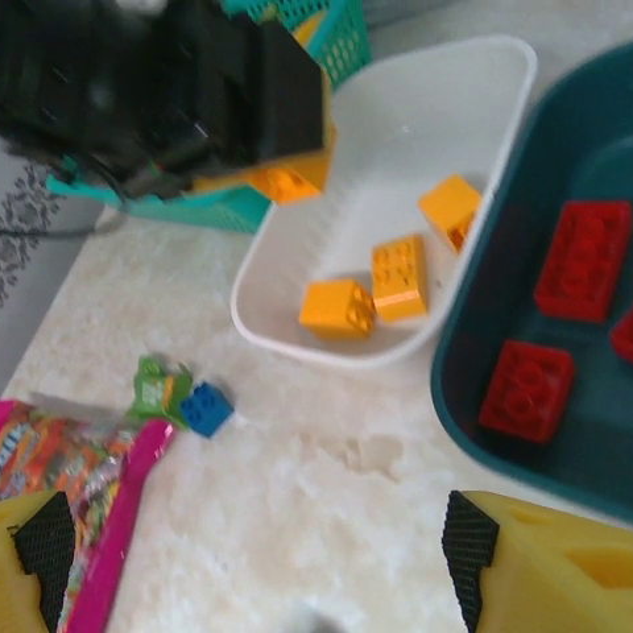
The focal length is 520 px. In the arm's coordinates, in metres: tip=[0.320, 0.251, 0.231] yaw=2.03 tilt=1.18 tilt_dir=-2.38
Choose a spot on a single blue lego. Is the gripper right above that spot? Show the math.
Single blue lego: at (207, 406)
Where the gripper would land: (537, 625)
Error right in the image ≈ -0.185 m
Error up in the image ≈ 0.156 m
Image right, in the arm's axes = (cos(yaw), sin(yaw)) = (cos(2.03), sin(2.03)) = (-0.443, 0.896)
Image up, in the arm's axes = (-sin(yaw), cos(yaw)) = (-0.896, -0.443)
Move = error right · image right + error up · image up = -0.185 · (-0.443, 0.896) + 0.156 · (-0.896, -0.443) = (-0.058, -0.235) m
New position = tip + move = (0.320, 0.251) + (-0.058, -0.235) = (0.262, 0.016) m
Length of the move = √((-0.058)² + (-0.235)²) = 0.242 m
Lined up (within 0.02 m)? 0.242 ≥ 0.02, so no
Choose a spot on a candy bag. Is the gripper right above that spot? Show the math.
Candy bag: at (60, 476)
Where the gripper would land: (537, 625)
Error right in the image ≈ -0.334 m
Error up in the image ≈ 0.127 m
Image right, in the arm's axes = (cos(yaw), sin(yaw)) = (cos(2.03), sin(2.03)) = (-0.443, 0.896)
Image up, in the arm's axes = (-sin(yaw), cos(yaw)) = (-0.896, -0.443)
Move = error right · image right + error up · image up = -0.334 · (-0.443, 0.896) + 0.127 · (-0.896, -0.443) = (0.034, -0.356) m
New position = tip + move = (0.320, 0.251) + (0.034, -0.356) = (0.354, -0.105) m
Length of the move = √(0.034² + (-0.356)²) = 0.358 m
Lined up (within 0.02 m)? 0.358 ≥ 0.02, so no
